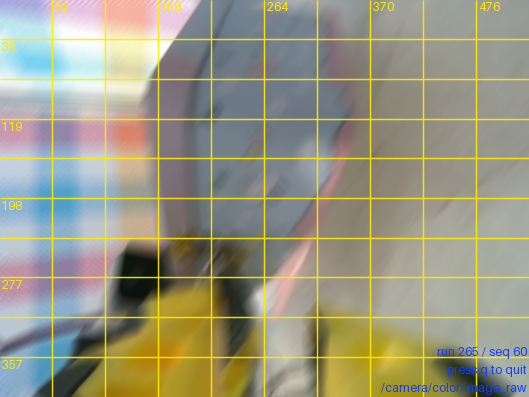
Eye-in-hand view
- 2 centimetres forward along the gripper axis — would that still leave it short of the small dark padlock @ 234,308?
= yes
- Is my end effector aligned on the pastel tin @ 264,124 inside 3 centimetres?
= no
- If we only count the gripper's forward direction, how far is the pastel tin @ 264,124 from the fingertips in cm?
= 5
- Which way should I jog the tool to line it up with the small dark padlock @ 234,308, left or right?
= left
